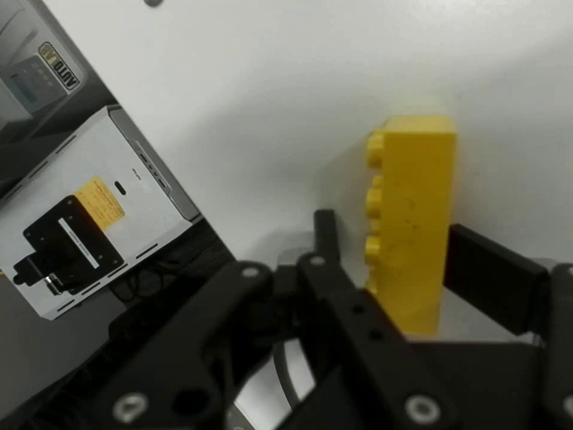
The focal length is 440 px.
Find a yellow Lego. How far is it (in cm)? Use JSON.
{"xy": [419, 221], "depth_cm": 13.6}
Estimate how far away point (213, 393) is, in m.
0.081
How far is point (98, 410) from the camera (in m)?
0.074
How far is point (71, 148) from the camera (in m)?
0.700
